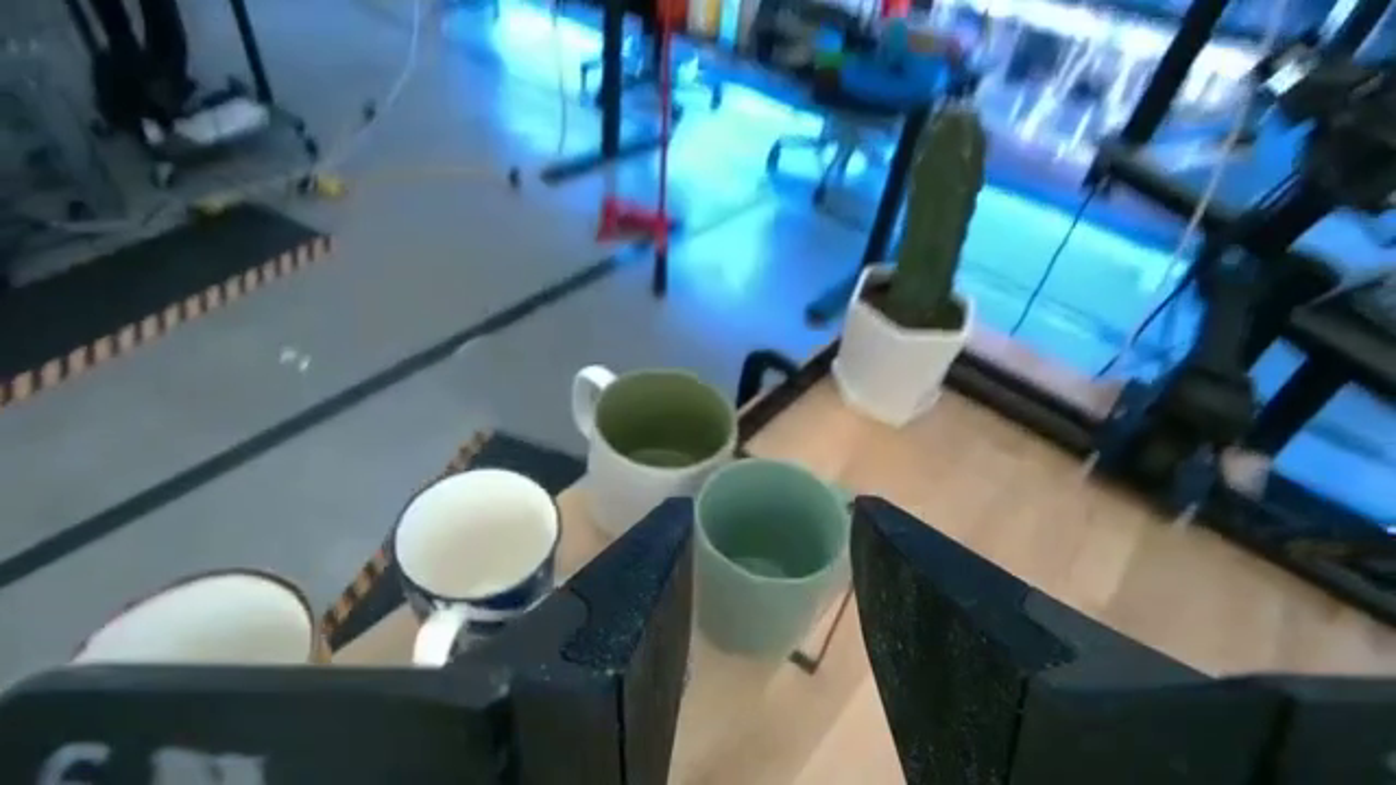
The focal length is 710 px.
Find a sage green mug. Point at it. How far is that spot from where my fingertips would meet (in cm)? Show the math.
Where the fingertips would meet: at (769, 523), depth ~ 11.0 cm
Sage green mug: at (773, 522), depth ~ 45.7 cm
Ahead = object depth - fingertip depth = 45.7 - 11.0 = 34.7 cm
Right of the fingertips ~ 3.4 cm
Down from the fingertips ~ 6.0 cm
Total distance = sqrt(ahead**2 + right**2 + down**2) = sqrt(34.7**2 + 3.4**2 + 6.0**2) = 35.4 cm
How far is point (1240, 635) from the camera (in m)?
0.68
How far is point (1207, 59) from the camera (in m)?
1.22
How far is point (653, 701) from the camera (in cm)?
7.2
